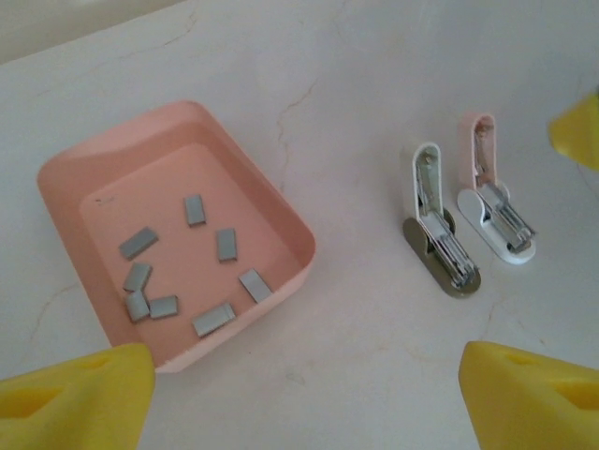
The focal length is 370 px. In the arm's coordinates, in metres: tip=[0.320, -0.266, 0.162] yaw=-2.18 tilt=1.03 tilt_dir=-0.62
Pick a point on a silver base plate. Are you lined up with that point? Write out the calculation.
Silver base plate: at (439, 234)
Spot straight below the gripper: (302, 420)
Offset right in the image ~ 0.096 m
Offset up in the image ~ 0.113 m
Image right, in the arm's axes = (cos(yaw), sin(yaw)) = (cos(-2.18), sin(-2.18)) = (-0.572, -0.820)
Image up, in the arm's axes = (-sin(yaw), cos(yaw)) = (0.820, -0.572)
Move = offset right * image right + offset up * image up = 0.096 * (-0.572, -0.820) + 0.113 * (0.820, -0.572) = (0.038, -0.143) m
Goal = tip + move = (0.320, -0.266) + (0.038, -0.143) = (0.358, -0.409) m
Distance to move = sqrt(0.038**2 + (-0.143)**2) = 0.148 m
Lined up (within 0.02 m)? 0.148 >= 0.02, so no
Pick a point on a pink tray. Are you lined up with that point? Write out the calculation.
Pink tray: at (299, 239)
Spot straight below the gripper: (302, 420)
Offset right in the image ~ -0.001 m
Offset up in the image ~ 0.109 m
Image right, in the arm's axes = (cos(yaw), sin(yaw)) = (cos(-2.18), sin(-2.18)) = (-0.572, -0.820)
Image up, in the arm's axes = (-sin(yaw), cos(yaw)) = (0.820, -0.572)
Move = offset right * image right + offset up * image up = -0.001 * (-0.572, -0.820) + 0.109 * (0.820, -0.572) = (0.090, -0.062) m
Goal = tip + move = (0.320, -0.266) + (0.090, -0.062) = (0.410, -0.328) m
Distance to move = sqrt(0.090**2 + (-0.062)**2) = 0.109 m
Lined up (within 0.02 m)? 0.109 >= 0.02, so no
